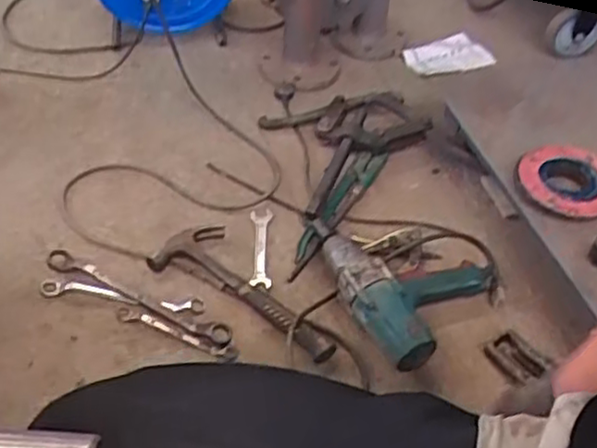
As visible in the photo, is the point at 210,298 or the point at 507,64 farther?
the point at 507,64

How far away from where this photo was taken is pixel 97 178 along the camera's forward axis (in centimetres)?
126.9

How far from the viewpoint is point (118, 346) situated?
1.00 metres

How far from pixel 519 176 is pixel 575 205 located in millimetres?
94

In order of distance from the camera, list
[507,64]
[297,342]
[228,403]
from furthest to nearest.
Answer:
[507,64] > [297,342] > [228,403]

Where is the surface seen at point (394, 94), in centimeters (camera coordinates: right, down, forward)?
(20.1, -27.0, 148.3)

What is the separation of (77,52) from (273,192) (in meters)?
0.62

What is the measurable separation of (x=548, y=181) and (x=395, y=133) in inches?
13.46

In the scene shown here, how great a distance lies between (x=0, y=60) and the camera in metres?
1.43

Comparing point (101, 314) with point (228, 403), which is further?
point (101, 314)

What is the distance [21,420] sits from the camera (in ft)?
3.05

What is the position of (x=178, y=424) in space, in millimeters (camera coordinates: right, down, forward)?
(-82, 137, 479)

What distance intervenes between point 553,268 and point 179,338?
593 millimetres

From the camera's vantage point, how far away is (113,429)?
18.65 inches

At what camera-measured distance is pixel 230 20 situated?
1569mm

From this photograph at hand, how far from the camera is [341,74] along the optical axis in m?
1.55

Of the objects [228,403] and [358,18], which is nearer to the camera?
[228,403]

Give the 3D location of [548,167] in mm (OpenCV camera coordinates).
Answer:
(401, -91, 1152)

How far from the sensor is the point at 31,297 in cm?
104.2

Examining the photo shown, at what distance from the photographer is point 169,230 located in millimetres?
1165

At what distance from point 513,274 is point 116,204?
66.8 cm

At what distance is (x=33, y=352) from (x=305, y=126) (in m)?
0.70

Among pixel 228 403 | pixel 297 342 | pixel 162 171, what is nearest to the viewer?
pixel 228 403
